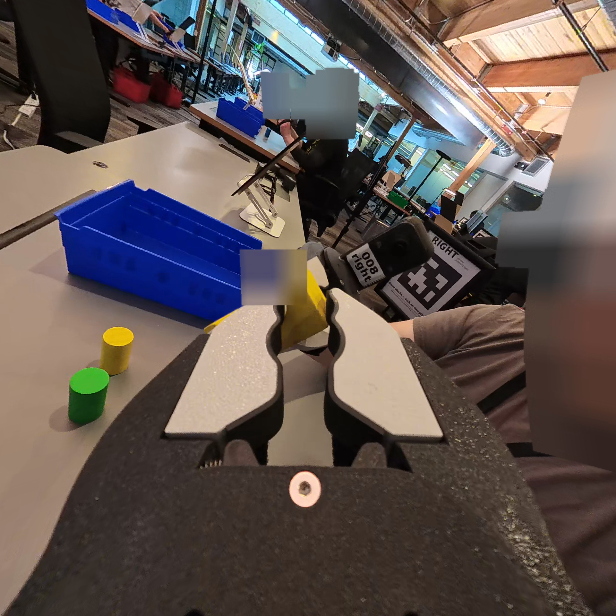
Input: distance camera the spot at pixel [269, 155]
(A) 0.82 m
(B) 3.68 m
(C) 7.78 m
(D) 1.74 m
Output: D
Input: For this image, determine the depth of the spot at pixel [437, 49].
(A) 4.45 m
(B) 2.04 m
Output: A
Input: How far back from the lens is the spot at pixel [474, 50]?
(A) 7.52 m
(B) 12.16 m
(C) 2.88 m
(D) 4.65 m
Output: D
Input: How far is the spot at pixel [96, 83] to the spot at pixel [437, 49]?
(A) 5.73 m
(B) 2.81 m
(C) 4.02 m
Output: A
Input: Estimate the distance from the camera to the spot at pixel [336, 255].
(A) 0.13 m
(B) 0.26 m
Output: B
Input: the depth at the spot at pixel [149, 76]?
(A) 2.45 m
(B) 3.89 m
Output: B
